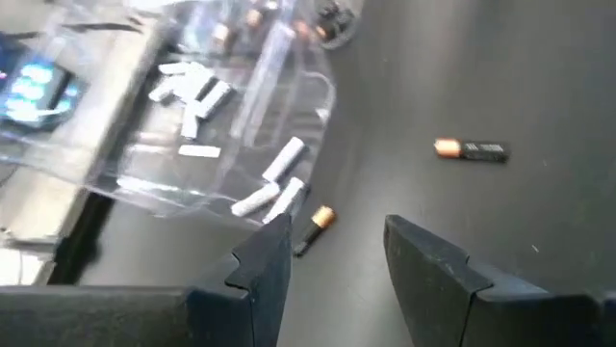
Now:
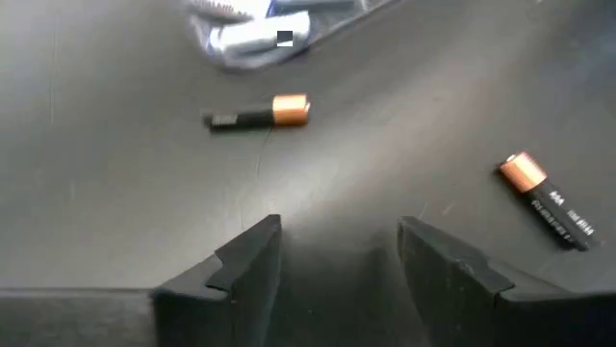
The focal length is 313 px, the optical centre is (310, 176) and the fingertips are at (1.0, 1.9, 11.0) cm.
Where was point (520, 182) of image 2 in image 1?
[452, 153]
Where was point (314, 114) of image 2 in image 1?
[337, 209]
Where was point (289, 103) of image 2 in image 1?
[320, 214]
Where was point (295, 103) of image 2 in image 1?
[323, 212]
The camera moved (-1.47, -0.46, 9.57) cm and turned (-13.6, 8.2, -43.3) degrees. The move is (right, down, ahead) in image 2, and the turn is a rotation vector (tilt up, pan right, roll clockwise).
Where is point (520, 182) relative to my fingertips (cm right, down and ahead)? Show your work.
Match in image 1: (452, 153)
Lens distortion: small
Without the rotation = (452, 153) rotated by (13.6, -8.2, 43.3) degrees = (410, 171)
Shift in x = 410 - 520 = -110 px
Pixels from centre = 410 - 310 = 100 px
Depth = (focal length * move right - pixels from centre * move ahead) / shift = (313 * (-1.47) - 100 * 9.57) / (-110) = (-460.11 - 957) / (-110) = -1417.11 / (-110) = 12.9 cm
Right of the camera: about 8.8 cm
Down from the camera: about 0.3 cm
Offset = (right, down, depth) - fingertips = (8.8, 0.3, 12.9) - (1.0, 1.9, 11.0) = (7.8, -1.6, 1.9) cm
Between the fingers? no
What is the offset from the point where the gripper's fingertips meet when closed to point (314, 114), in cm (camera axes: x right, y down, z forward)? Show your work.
Match in image 1: (337, 209)
Lens distortion: small
Without the rotation = (337, 209) rotated by (13.6, -8.2, 43.3) degrees = (293, 134)
Shift in x = 293 - 314 = -21 px
Pixels from centre = 293 - 310 = -17 px
Depth = (focal length * move right - pixels from centre * move ahead) / shift = (313 * (-1.47) - (-17) * 9.57) / (-21) = (-460.11 - (-162.69)) / (-21) = -297.42 / (-21) = 14.2 cm
Right of the camera = (x - centre x) * depth / focal length = (314 - 310) * 14.2 / 313 = 0.2 cm
Down from the camera = (y - centre y) * depth / focal length = (114 - 176) * 14.2 / 313 = -2.8 cm
Offset = (right, down, depth) - fingertips = (0.2, -2.8, 14.2) - (1.0, 1.9, 11.0) = (-0.8, -4.7, 3.2) cm
Between the fingers? no
